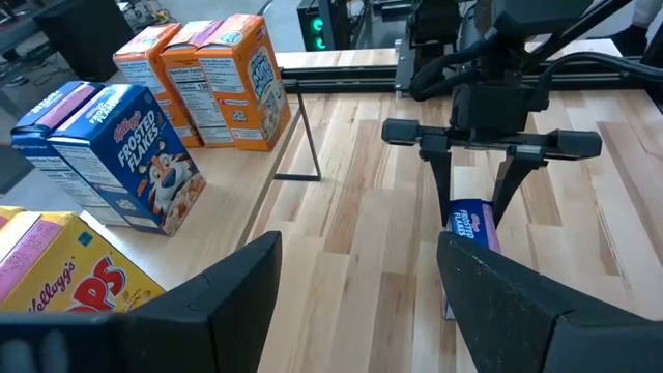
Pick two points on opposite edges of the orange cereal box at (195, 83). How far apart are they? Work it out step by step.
Actual span ≈ 12.0 cm
Opposite edges: (190, 21), (201, 137)
Span in pixels = √((201 − 190)² + (137 − 21)²) = 117 px
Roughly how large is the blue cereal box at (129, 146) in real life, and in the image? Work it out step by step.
Actual span ≈ 12.3 cm
Opposite edges: (86, 103), (190, 207)
Span in pixels = √((190 − 86)² + (207 − 103)²) = 147 px
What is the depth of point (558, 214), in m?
0.44
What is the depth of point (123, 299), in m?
0.21
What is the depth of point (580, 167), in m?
0.48
